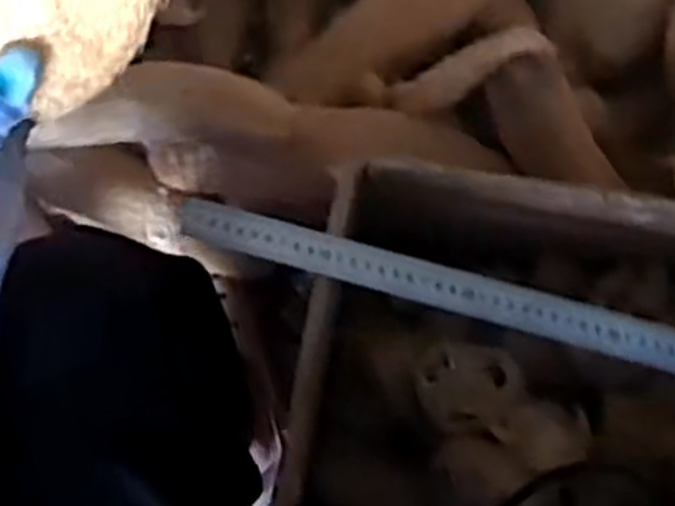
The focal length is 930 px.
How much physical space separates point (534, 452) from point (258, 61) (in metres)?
0.525

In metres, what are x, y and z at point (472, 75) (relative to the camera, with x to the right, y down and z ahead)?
(0.110, -0.146, 0.756)

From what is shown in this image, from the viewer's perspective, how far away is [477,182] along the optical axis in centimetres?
66.0

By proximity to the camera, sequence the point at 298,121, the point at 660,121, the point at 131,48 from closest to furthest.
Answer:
the point at 131,48, the point at 298,121, the point at 660,121

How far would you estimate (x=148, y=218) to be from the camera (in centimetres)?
83.3

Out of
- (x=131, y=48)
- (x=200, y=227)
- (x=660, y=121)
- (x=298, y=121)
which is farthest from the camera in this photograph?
(x=660, y=121)

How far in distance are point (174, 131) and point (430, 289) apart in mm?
250

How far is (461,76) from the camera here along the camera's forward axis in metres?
0.764

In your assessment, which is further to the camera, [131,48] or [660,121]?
[660,121]

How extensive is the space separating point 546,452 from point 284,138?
1.020 feet

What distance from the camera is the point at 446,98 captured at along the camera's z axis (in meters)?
0.789

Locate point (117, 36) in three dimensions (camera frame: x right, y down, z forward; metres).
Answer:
(-0.100, -0.098, 0.414)

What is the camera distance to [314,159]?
2.451 feet

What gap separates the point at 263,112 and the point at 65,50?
0.334m

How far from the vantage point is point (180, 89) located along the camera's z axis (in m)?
0.718

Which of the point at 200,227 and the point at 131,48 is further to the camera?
the point at 200,227

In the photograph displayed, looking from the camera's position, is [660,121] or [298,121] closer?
[298,121]

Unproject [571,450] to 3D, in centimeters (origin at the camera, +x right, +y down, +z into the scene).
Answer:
(17.2, 14.5, 69.9)

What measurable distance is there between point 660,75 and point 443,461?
1.346 ft

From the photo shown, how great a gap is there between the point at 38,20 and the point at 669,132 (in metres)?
0.651

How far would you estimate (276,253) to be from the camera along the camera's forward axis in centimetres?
63.6

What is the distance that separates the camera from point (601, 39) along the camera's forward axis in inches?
34.00

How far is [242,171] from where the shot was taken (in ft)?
2.576
